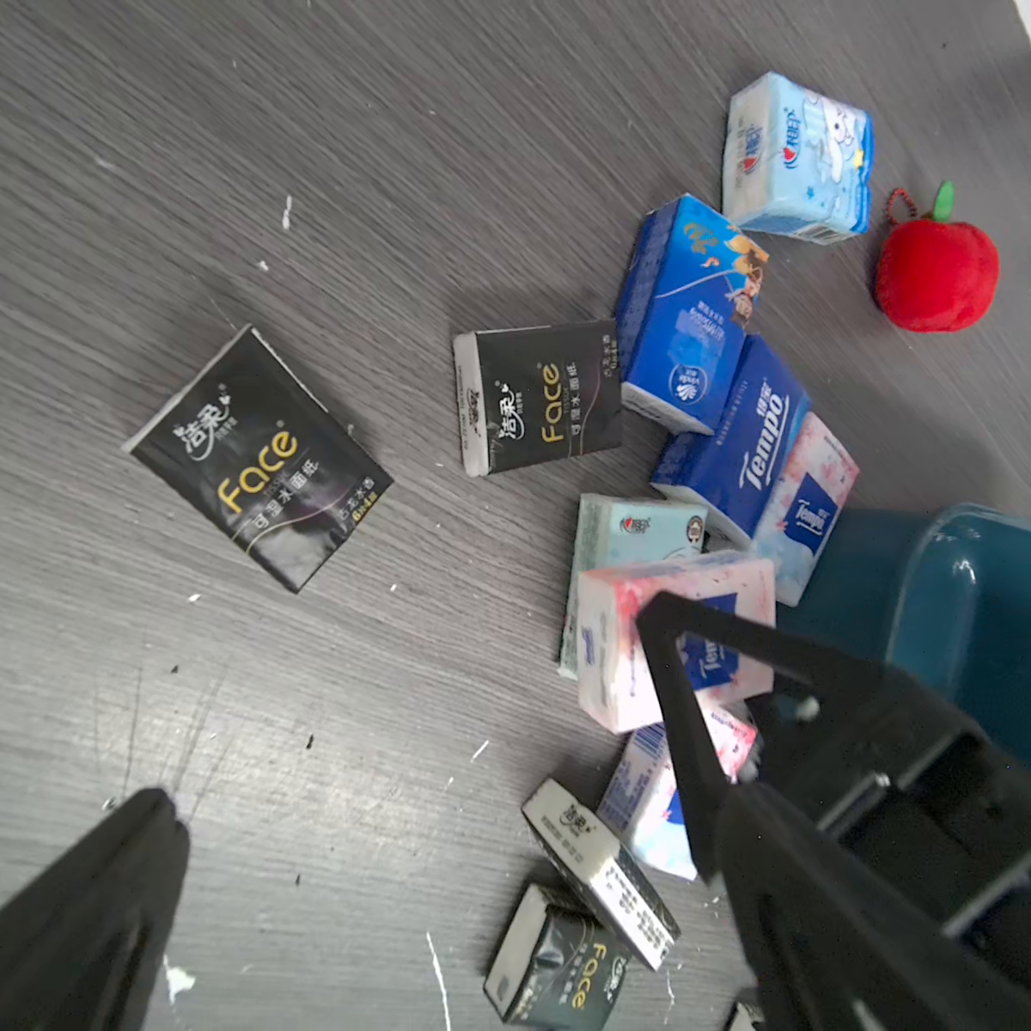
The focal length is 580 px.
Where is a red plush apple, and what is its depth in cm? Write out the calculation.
Position in the image: (937, 266)
Edge pixels: (927, 332), (953, 189)
Size in pixels = sqrt((953 - 927)^2 + (332 - 189)^2) = 145 px
Physical size: about 7.5 cm
Distance = focal length * physical size / size in pixels = 580 * 7.5 / 145 = 30.0 cm
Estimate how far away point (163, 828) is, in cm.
9.8
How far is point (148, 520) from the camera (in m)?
0.175
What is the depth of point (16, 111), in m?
0.150
